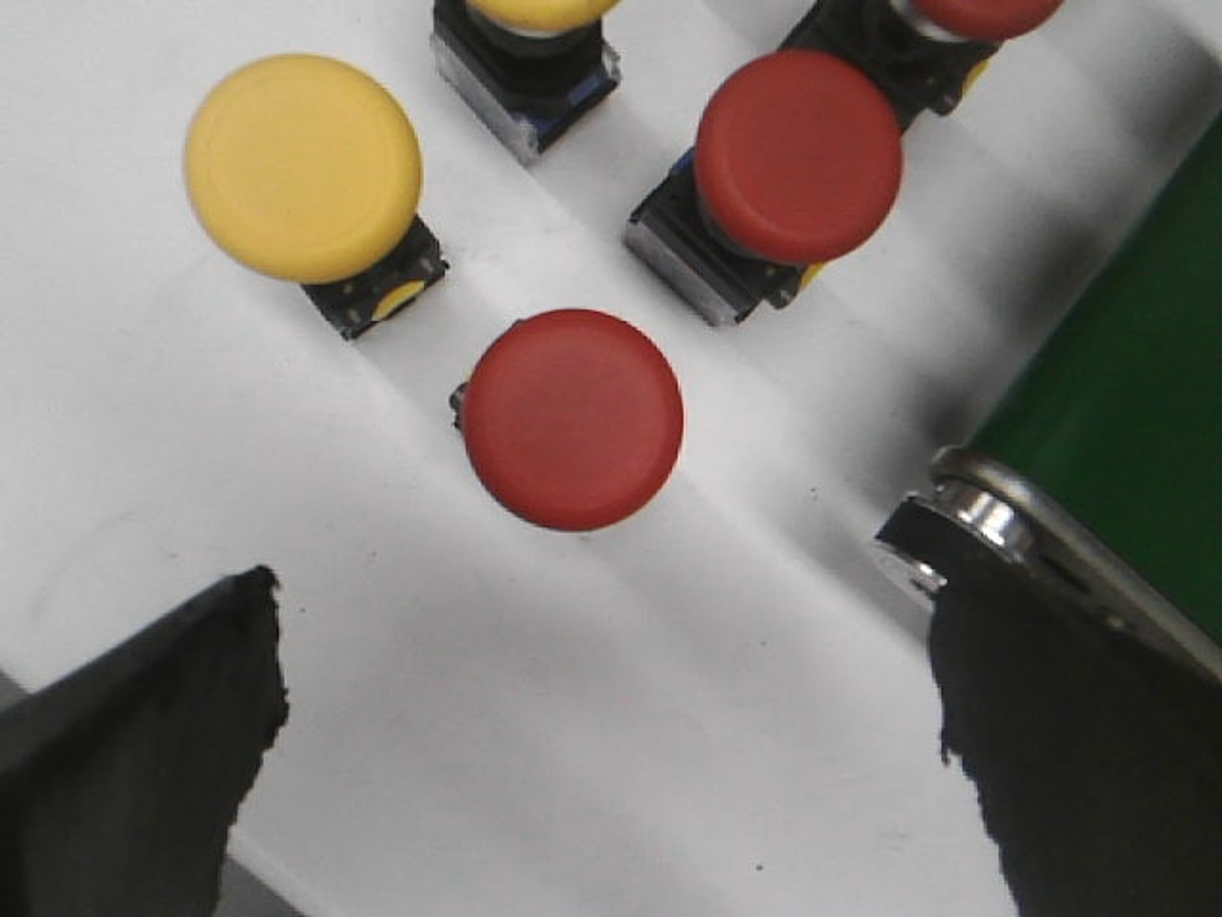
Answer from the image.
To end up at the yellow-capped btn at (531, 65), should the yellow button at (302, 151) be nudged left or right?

right

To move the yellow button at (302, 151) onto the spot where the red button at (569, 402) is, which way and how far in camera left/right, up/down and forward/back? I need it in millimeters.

right: 44 mm, down: 41 mm and forward: 4 mm

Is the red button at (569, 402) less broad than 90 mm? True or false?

true

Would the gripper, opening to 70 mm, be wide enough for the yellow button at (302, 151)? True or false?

true

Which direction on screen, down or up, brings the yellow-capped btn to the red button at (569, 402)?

down

